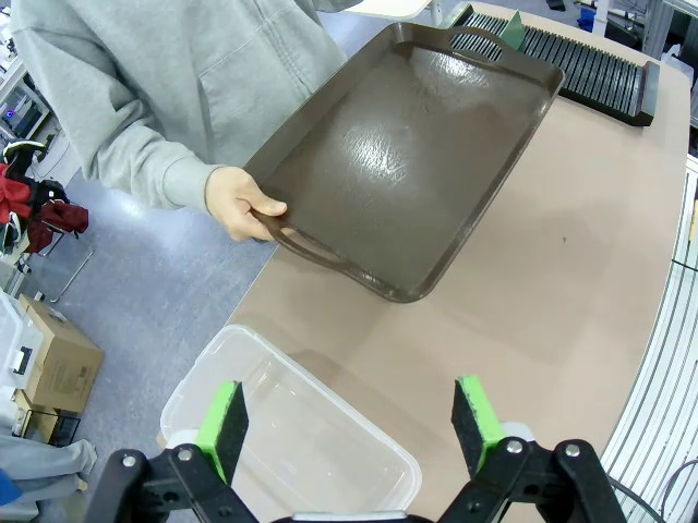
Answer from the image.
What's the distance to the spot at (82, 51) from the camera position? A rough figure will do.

39 cm.

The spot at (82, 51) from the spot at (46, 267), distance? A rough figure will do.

247 cm.

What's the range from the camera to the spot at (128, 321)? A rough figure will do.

175 cm.

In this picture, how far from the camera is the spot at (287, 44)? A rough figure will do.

55 cm.

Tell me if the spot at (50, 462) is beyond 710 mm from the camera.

Yes.

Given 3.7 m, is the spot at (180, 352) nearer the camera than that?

Yes.

